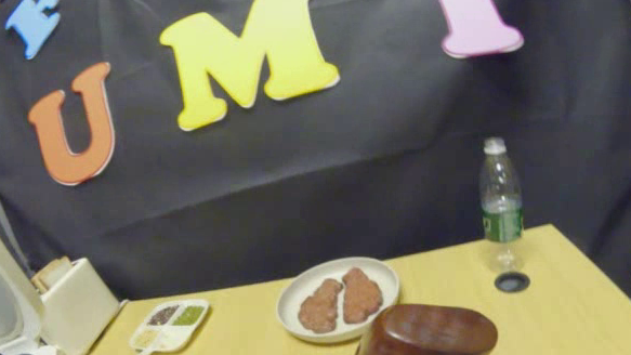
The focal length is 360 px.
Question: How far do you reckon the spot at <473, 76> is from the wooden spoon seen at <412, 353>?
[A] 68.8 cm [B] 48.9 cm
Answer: A

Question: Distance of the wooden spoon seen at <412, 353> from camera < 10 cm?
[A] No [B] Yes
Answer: B

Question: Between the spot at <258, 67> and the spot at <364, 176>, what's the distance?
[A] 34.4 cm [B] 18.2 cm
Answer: A

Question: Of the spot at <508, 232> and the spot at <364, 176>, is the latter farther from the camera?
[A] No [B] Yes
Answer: B

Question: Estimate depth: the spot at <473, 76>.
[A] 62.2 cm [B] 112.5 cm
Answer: A

